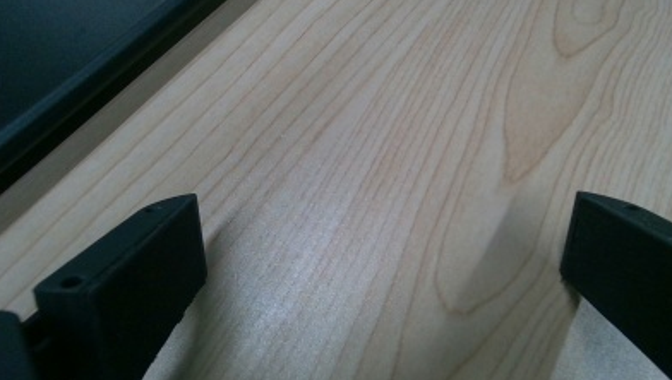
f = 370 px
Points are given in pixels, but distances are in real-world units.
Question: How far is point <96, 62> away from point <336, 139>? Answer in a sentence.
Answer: Going straight from point <96, 62> to point <336, 139> covers 8.9cm.

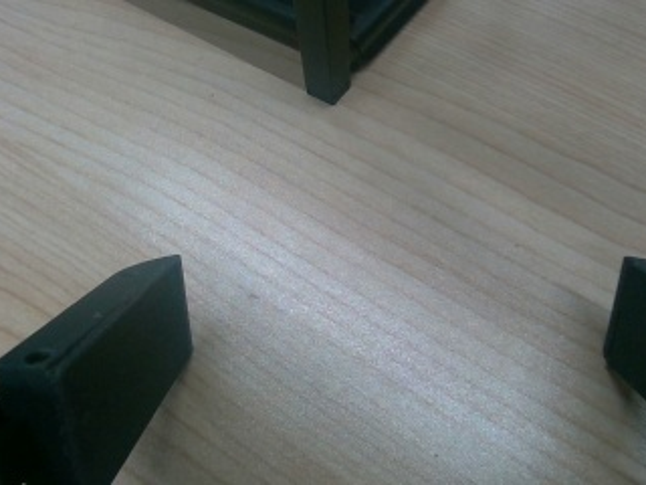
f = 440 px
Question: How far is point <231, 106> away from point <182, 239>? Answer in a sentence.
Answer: Going straight from point <231, 106> to point <182, 239> covers 2.4cm.

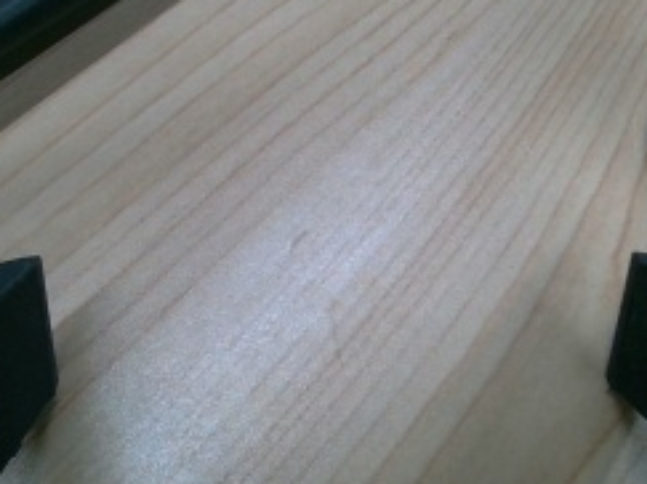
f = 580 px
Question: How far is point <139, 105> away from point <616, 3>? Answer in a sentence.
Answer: Going straight from point <139, 105> to point <616, 3> covers 12.5cm.

